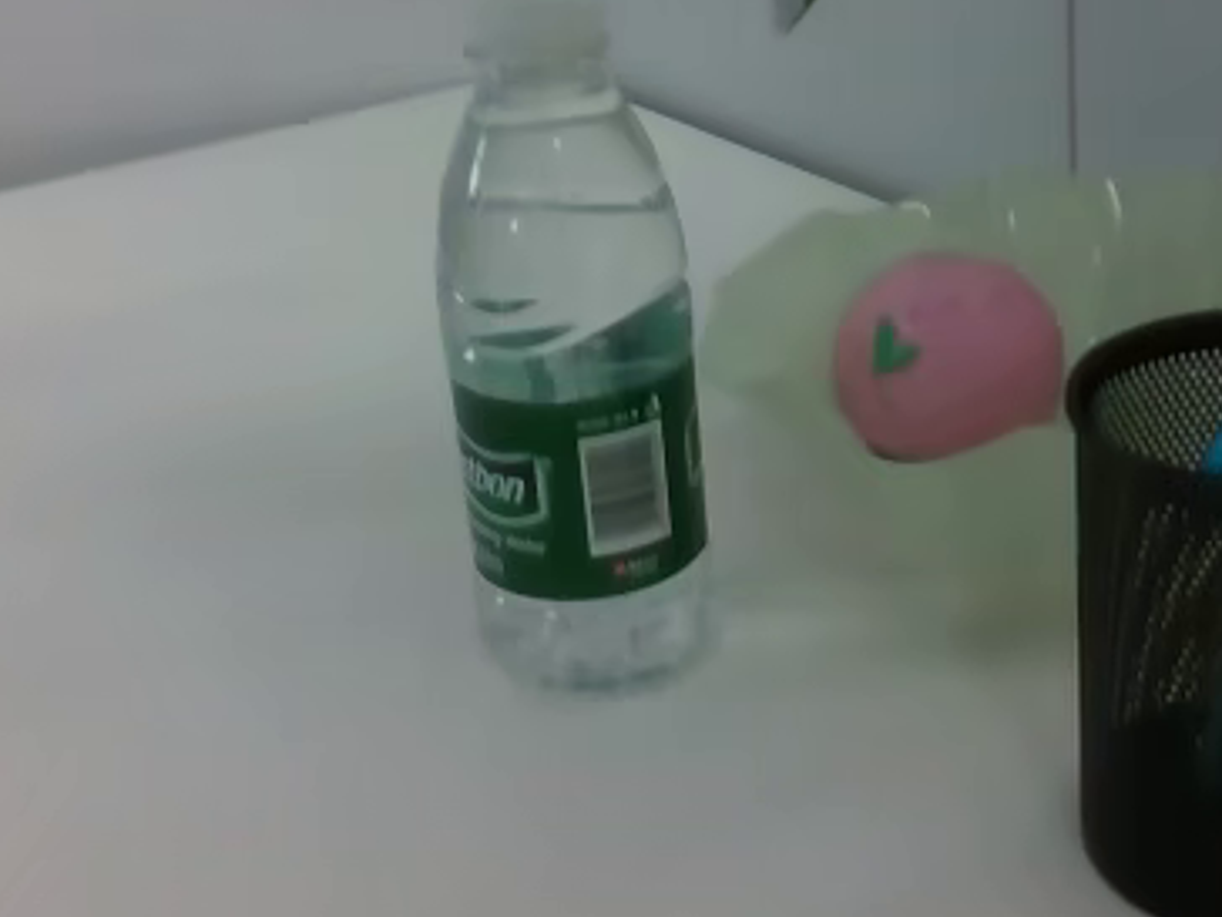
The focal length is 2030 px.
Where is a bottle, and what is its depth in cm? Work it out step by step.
Location: (562, 250)
Edge pixels: (445, 329), (690, 312)
Apparent span = sqrt((690 - 445)^2 + (329 - 312)^2) = 246 px
Real span ≈ 5.7 cm
Depth = focal length * real span / apparent span = 2030 * 5.7 / 246 = 47.0 cm
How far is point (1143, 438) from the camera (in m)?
0.434
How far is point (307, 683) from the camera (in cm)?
51.7
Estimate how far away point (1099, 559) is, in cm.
39.4
